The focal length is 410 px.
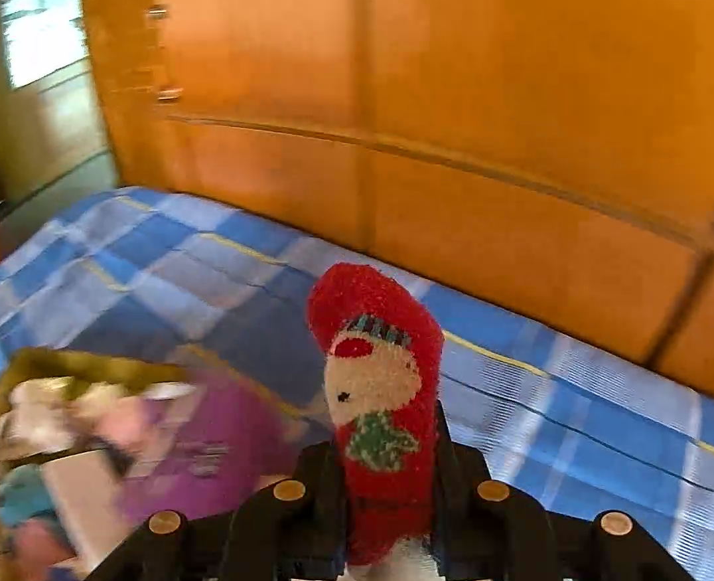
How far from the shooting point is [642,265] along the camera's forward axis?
0.322 m

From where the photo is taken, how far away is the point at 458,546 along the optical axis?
64 millimetres

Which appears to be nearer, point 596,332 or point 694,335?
point 694,335

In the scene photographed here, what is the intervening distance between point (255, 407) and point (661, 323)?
1.293 feet

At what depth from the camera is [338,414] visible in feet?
0.313

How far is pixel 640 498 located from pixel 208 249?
59.9cm

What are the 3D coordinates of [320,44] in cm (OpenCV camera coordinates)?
(-4.5, -27.1, 39.1)

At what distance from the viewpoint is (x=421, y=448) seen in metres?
0.088

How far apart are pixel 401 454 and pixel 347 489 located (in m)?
0.015

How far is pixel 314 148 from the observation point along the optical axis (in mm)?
489

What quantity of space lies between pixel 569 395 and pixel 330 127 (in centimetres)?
39.2

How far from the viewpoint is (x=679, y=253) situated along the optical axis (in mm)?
290

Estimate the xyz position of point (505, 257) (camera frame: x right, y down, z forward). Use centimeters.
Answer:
(15.9, -3.6, 41.7)

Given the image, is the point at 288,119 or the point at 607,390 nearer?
the point at 607,390

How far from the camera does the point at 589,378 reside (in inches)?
13.90

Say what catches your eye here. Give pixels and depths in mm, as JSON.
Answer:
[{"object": "tray", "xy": [67, 364], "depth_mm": 376}, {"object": "red Santa sock", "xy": [379, 371], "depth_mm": 99}]

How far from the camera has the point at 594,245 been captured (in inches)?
13.62

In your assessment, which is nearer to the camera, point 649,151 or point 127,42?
point 649,151
